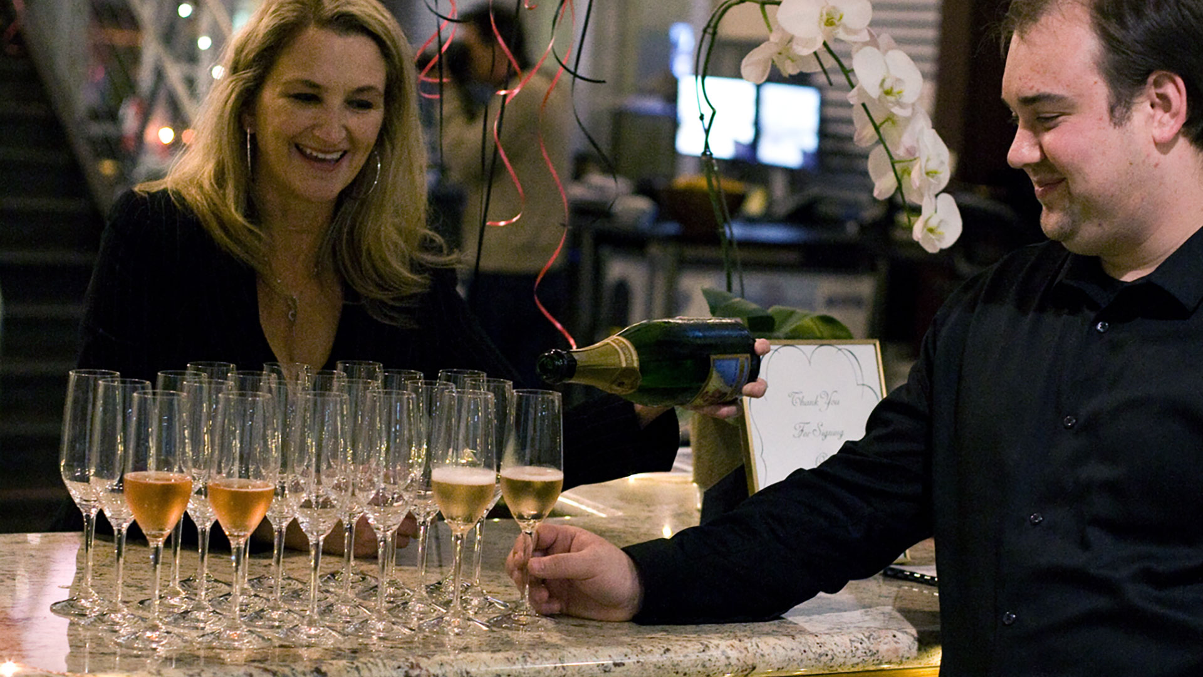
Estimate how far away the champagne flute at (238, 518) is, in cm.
241.6
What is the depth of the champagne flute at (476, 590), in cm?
255.1
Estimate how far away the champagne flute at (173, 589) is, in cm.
250.8
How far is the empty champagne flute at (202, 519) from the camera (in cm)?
244.0
